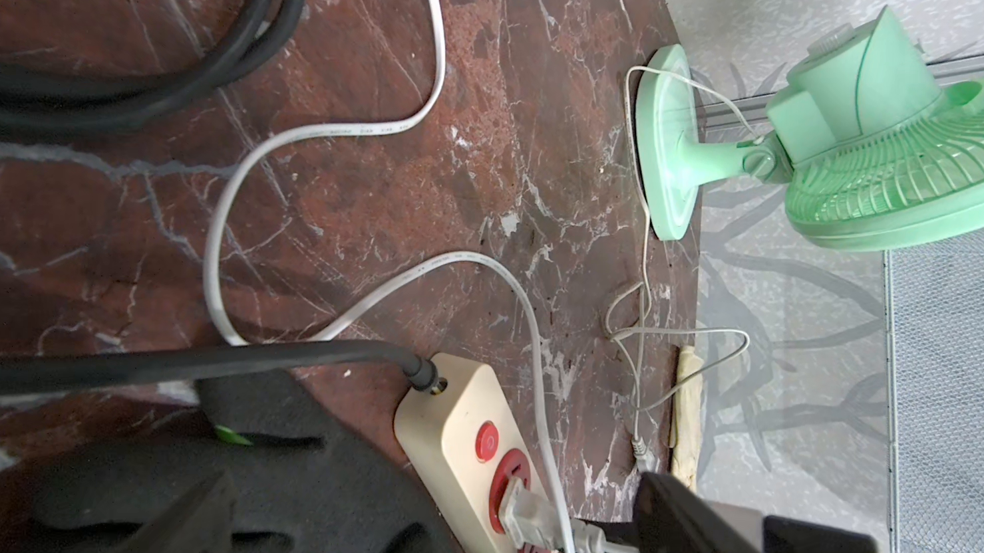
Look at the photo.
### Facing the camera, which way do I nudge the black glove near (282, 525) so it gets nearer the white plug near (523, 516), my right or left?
Left.

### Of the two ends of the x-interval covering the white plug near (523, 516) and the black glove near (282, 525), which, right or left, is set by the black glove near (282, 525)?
Left.

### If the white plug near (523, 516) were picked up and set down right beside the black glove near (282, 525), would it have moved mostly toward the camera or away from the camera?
Toward the camera.

